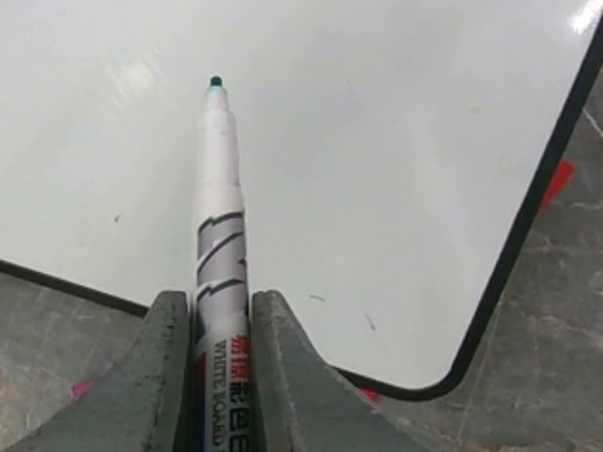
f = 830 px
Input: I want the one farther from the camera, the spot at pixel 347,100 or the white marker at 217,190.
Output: spot at pixel 347,100
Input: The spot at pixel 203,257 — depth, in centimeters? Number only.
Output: 14.4
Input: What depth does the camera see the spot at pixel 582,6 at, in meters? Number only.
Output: 0.251
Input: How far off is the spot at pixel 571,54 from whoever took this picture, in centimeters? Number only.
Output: 25.7
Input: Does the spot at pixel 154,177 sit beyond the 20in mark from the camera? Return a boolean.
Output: false
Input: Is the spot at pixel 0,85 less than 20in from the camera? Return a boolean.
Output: true
